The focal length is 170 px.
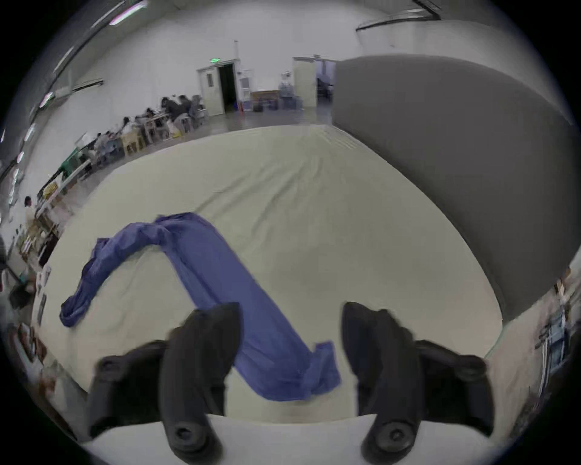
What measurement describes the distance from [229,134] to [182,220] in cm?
89.2

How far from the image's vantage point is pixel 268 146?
0.760 metres

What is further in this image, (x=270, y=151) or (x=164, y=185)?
(x=270, y=151)

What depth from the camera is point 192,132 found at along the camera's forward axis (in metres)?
3.780

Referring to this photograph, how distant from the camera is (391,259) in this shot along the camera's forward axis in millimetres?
323

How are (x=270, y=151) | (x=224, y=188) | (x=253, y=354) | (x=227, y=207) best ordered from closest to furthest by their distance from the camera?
(x=253, y=354), (x=227, y=207), (x=224, y=188), (x=270, y=151)

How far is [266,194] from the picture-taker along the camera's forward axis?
19.07 inches

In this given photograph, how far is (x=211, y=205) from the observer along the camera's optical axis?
45.7cm

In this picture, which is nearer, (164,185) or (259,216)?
(259,216)

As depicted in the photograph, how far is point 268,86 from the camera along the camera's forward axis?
487.4cm

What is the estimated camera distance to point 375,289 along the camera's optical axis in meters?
0.282

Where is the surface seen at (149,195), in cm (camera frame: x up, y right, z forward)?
(14.9, -56.2, 53.0)

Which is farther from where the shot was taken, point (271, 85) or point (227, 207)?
point (271, 85)

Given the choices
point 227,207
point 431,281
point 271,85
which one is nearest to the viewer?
point 431,281

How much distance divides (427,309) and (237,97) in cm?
742.0

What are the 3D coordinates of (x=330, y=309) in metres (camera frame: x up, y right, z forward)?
(-0.127, 0.067, 0.264)

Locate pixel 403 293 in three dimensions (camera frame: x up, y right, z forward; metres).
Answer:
(-0.115, 0.216, 0.270)

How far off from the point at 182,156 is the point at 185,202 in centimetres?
52.9

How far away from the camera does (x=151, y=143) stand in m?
3.669

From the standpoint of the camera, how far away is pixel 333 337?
0.232m

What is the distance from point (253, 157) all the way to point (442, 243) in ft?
2.423

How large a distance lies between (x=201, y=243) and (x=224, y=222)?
82mm

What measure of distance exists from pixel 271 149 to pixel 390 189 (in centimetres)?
53.7
